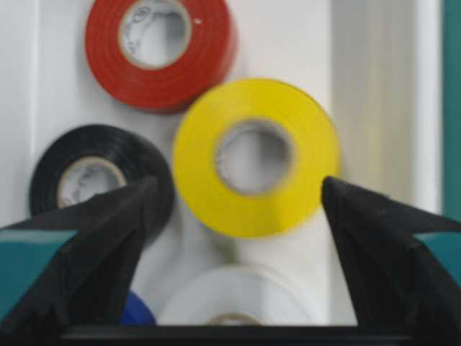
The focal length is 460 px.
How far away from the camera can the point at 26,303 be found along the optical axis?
9.1 centimetres

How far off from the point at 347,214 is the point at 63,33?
19.0cm

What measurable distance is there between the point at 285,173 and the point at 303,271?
0.052m

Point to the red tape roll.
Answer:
(160,53)

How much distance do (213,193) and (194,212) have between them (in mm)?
12

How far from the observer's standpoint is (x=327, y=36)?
223 mm

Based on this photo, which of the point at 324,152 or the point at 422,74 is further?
the point at 324,152

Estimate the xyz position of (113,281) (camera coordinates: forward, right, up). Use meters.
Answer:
(0.132, -0.032, -0.032)

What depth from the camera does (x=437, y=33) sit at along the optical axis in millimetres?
175

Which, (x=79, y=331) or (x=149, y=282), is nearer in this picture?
(x=79, y=331)

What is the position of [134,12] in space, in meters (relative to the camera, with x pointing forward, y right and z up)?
(0.221, -0.043, 0.076)

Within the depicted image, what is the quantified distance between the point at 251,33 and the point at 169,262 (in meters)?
0.122

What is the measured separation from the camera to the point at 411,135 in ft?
0.587

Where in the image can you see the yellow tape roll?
(256,157)

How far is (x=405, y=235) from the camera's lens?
102mm

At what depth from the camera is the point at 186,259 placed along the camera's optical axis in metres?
0.231

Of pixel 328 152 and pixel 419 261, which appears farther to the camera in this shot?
pixel 328 152

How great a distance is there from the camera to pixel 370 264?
134 mm

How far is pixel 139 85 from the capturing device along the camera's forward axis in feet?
0.714
